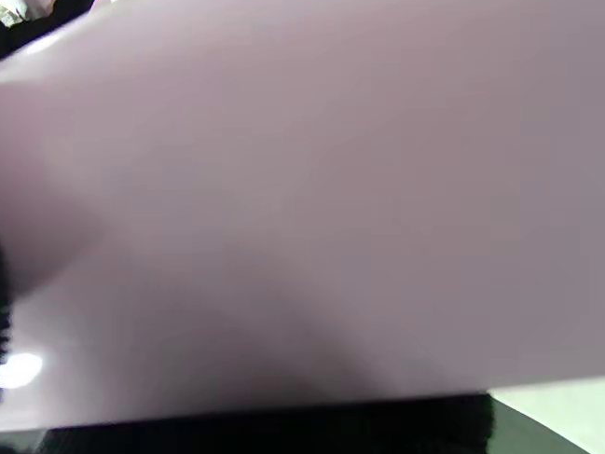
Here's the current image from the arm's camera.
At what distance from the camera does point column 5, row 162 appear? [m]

0.058

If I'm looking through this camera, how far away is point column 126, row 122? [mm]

58

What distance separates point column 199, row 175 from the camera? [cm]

5.9

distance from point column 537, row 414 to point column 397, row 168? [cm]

55.4

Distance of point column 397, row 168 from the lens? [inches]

2.2

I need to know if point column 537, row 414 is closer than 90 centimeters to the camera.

yes

